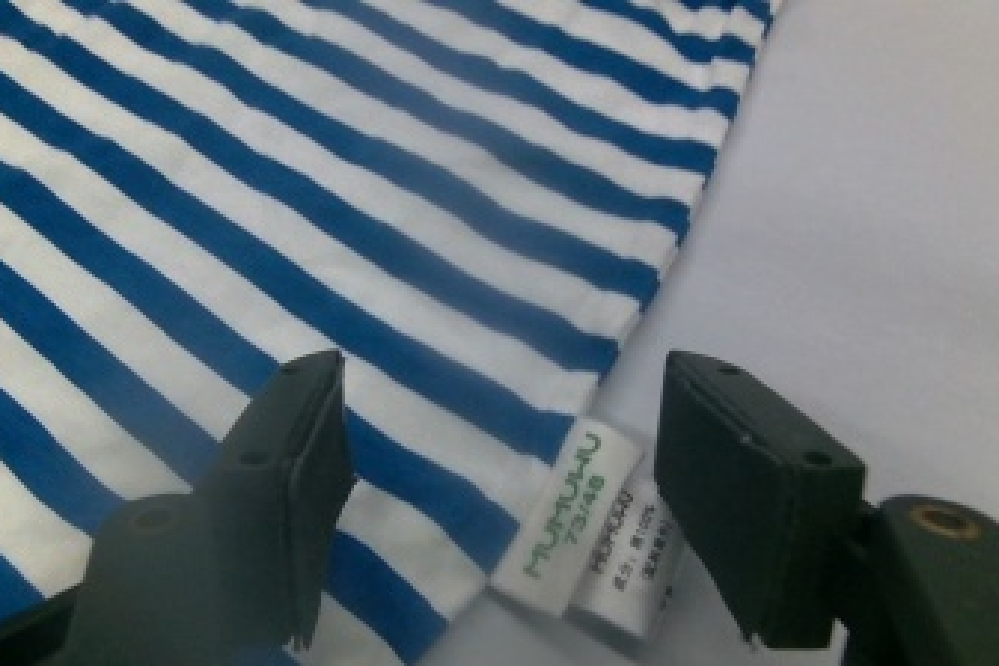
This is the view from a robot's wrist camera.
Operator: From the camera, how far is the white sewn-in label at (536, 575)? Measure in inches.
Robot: 4.0 inches.
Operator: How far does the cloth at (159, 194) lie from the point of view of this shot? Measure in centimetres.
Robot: 14.8 centimetres.
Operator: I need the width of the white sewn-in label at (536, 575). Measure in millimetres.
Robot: 11 millimetres.
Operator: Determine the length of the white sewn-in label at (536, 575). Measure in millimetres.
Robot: 31 millimetres.
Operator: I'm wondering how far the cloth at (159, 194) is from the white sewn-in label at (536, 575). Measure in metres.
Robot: 0.117 metres.
